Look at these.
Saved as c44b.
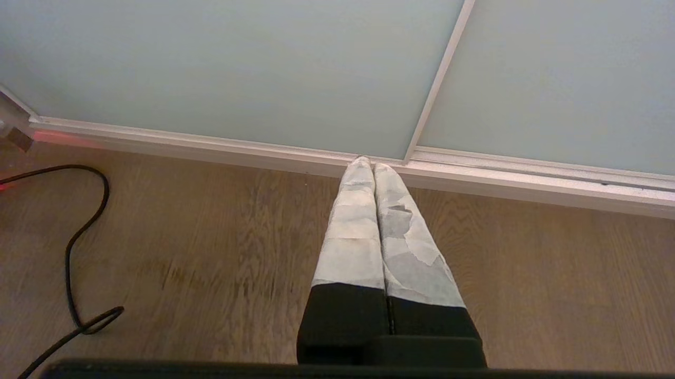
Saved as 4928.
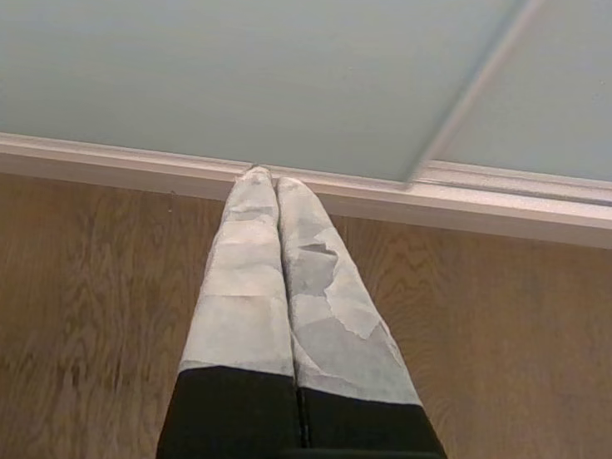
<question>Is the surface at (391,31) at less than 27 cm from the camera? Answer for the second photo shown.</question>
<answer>nope</answer>
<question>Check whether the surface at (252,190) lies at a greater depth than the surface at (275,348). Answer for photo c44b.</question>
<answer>yep</answer>
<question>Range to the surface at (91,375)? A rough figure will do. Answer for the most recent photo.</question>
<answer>64 cm</answer>
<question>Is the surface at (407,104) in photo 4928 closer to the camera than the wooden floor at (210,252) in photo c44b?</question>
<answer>yep</answer>
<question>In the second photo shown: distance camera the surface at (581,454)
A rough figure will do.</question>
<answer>72 cm</answer>
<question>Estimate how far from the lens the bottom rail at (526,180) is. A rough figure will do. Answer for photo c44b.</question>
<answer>71 cm</answer>
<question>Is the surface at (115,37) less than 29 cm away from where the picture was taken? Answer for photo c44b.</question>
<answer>nope</answer>
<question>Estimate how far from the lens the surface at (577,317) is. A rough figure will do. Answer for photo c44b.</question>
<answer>67 cm</answer>
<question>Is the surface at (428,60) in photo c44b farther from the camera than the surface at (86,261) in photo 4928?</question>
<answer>nope</answer>
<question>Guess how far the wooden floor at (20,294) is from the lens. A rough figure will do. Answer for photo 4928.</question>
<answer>66 cm</answer>
